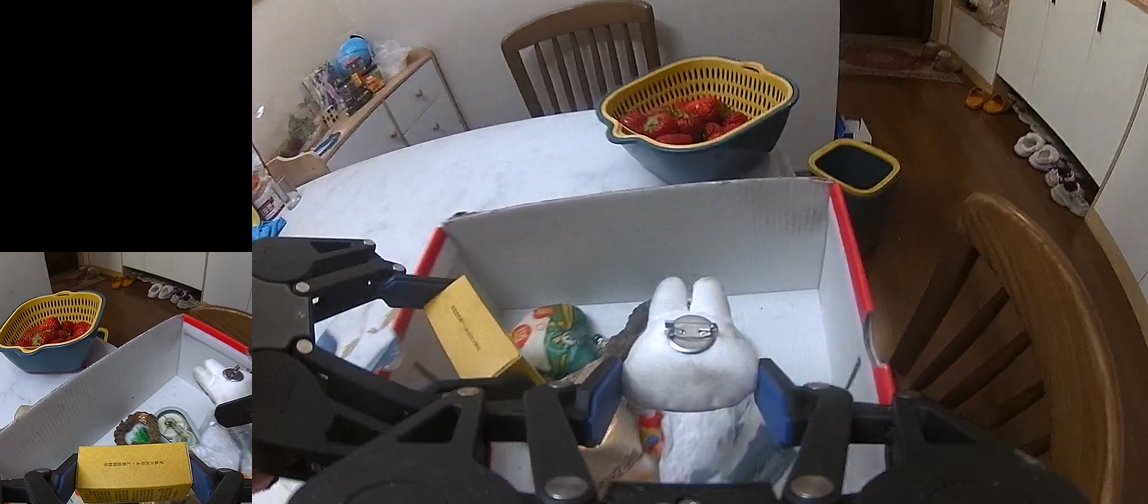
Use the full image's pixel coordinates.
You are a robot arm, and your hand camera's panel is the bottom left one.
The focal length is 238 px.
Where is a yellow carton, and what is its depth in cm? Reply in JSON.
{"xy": [133, 470], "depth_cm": 13.6}
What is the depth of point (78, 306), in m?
0.418
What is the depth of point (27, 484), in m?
0.089
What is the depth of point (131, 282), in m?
2.316
